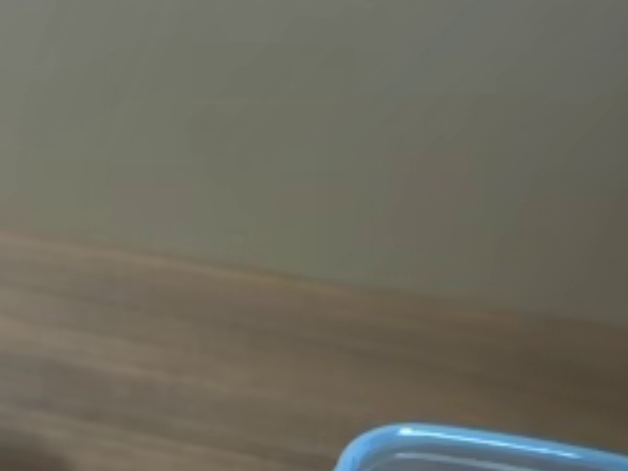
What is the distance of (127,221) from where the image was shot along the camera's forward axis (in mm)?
632

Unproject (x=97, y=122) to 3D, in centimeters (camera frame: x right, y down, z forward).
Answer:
(-16.3, -8.5, 60.5)

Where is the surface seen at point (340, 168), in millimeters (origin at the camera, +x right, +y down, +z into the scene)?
(16, -48, 605)

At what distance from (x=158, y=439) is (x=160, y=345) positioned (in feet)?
0.32

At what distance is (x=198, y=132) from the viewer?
23.72 inches

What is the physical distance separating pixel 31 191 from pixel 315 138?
0.23 meters

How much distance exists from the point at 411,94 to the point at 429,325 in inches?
6.28

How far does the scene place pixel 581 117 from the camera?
580 mm

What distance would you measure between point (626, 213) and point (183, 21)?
332 mm

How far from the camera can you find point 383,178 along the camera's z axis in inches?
23.81

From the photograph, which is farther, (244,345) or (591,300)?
(591,300)

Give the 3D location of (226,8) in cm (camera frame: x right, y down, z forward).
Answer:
(-6.2, -15.5, 57.0)

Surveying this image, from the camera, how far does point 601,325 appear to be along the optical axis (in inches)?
24.81

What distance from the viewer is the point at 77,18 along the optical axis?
579mm

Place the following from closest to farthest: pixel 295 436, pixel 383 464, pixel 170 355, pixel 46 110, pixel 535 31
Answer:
pixel 383 464 < pixel 295 436 < pixel 170 355 < pixel 535 31 < pixel 46 110

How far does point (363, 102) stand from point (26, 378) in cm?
29.5

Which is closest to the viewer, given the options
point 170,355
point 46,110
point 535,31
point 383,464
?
point 383,464

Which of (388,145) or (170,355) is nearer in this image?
(170,355)

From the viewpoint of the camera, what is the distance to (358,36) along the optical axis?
0.57 metres

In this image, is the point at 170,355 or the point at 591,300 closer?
the point at 170,355

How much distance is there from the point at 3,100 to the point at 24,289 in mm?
154

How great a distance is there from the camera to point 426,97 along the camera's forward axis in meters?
0.58

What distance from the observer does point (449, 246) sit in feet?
2.03
